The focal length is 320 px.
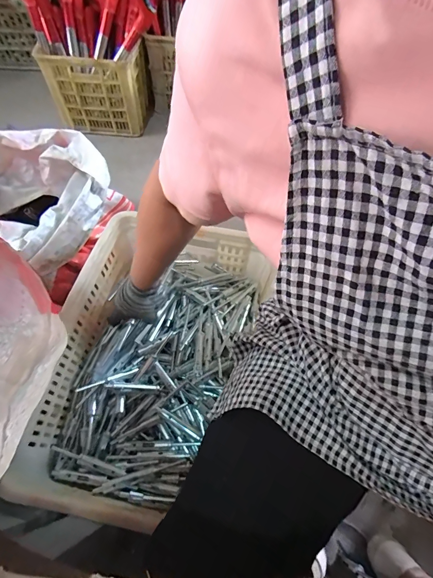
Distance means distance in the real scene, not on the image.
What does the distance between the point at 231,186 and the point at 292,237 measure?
0.247 feet

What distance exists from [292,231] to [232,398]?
23.9cm

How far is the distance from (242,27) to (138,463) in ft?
2.060

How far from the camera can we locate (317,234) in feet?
0.680

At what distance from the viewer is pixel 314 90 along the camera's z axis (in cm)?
17.1

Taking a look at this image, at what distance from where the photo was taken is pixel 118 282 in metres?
0.764

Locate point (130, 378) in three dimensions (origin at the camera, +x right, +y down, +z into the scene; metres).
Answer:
(-0.171, 0.176, 0.637)

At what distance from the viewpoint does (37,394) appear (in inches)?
8.68

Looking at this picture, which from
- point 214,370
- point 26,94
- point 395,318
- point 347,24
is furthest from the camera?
point 26,94

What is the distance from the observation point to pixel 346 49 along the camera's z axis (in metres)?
0.153

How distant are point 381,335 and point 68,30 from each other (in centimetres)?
125.9

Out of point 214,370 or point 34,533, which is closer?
point 34,533

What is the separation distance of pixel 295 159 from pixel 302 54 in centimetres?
5.1

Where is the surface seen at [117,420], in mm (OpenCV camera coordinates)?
(-189, 252, 616)

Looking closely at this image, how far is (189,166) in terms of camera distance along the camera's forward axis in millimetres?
297

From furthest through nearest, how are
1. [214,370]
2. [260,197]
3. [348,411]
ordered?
[214,370], [348,411], [260,197]

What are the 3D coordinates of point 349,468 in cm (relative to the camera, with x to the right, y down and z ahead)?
(13.7, 18.5, 33.1)

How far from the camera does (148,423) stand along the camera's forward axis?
619mm

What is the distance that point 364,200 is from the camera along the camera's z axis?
0.187m

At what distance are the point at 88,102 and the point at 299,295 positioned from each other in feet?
3.932

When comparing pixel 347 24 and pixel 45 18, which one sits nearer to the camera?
pixel 347 24

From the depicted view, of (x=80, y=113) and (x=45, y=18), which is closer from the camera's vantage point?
(x=45, y=18)

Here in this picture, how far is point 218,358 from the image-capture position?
0.666 metres
